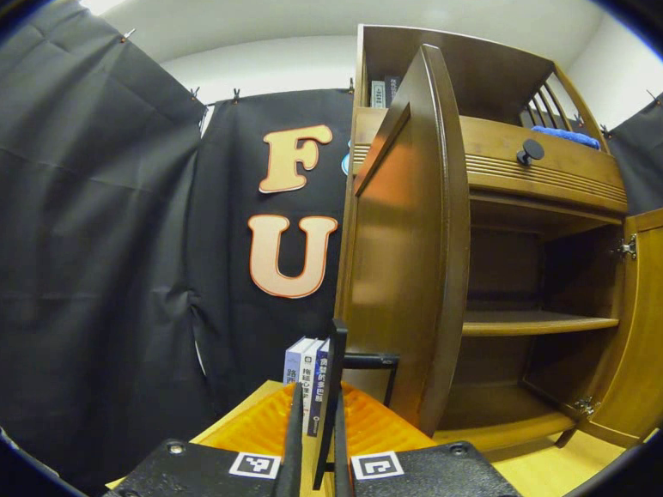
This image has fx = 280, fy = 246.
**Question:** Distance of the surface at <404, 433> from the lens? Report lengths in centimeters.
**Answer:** 8.0 cm

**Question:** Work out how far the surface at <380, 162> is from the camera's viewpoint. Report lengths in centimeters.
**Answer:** 28.7 cm

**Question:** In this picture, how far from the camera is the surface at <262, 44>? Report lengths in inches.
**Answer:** 59.3 in

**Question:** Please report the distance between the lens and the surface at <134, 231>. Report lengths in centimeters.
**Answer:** 70.5 cm

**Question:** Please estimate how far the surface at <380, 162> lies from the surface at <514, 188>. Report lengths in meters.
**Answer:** 0.214 m

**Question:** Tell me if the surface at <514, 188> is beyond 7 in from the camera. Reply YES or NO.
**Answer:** YES

